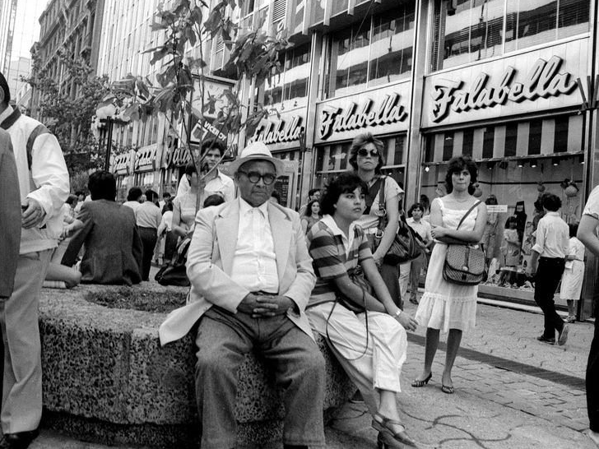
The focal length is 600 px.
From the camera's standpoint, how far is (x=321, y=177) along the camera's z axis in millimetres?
19721

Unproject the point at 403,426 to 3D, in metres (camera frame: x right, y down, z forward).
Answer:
(0.66, 1.27, 3.82)

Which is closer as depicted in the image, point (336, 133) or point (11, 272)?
point (11, 272)

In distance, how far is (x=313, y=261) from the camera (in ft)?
12.4

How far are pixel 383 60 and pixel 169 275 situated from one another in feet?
45.4

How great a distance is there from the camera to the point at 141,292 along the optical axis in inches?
195

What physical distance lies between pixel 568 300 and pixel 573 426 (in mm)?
6624

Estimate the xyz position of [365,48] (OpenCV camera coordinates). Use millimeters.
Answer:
(2002, -5305, 18161)

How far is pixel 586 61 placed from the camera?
38.4 feet

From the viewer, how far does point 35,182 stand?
10.9 feet

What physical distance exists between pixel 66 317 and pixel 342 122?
15928 millimetres

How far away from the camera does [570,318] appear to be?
10114mm

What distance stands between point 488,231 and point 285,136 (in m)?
9.49

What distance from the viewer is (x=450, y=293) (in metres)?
4.95

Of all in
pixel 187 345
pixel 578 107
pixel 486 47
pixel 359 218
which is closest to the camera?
pixel 187 345

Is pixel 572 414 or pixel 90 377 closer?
pixel 90 377

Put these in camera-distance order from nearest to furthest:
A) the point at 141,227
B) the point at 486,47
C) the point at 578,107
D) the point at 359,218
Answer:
the point at 359,218
the point at 141,227
the point at 578,107
the point at 486,47

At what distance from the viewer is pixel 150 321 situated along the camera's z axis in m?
3.35

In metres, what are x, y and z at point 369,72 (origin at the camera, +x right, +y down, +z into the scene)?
(2.07, -4.51, 17.89)

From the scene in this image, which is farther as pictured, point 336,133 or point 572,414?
point 336,133

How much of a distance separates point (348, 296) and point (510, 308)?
30.3 feet

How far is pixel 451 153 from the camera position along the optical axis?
14.9 metres

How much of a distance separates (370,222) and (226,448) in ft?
7.55
